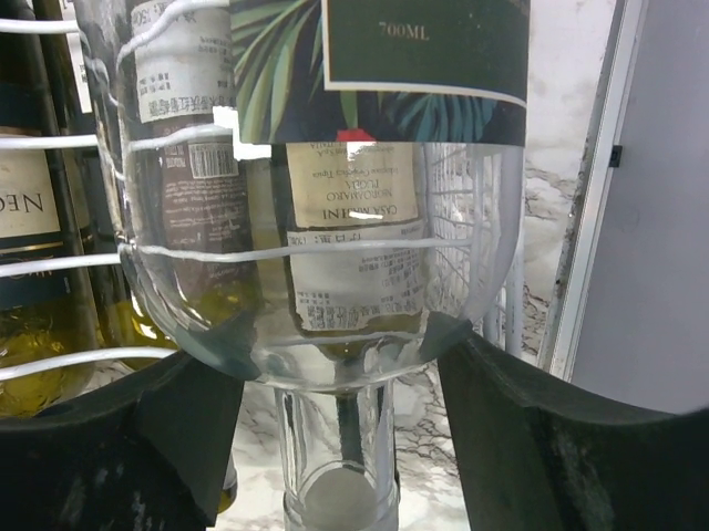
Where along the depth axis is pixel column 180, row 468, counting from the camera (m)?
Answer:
0.091 metres
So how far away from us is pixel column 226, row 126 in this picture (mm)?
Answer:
65 millimetres
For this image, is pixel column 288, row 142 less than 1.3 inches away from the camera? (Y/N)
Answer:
N
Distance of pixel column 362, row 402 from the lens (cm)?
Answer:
11.1 centimetres
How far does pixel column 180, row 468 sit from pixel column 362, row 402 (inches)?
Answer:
1.7 inches
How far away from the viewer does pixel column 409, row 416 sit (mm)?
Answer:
284 millimetres
